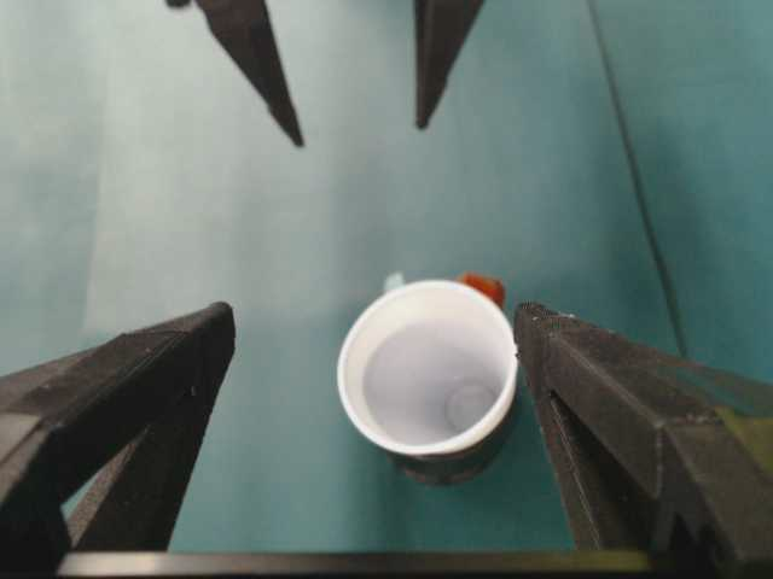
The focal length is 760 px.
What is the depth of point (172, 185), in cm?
48.6
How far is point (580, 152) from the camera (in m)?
0.47
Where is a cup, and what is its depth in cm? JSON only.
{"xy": [429, 372], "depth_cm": 38.9}
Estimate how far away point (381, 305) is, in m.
0.35
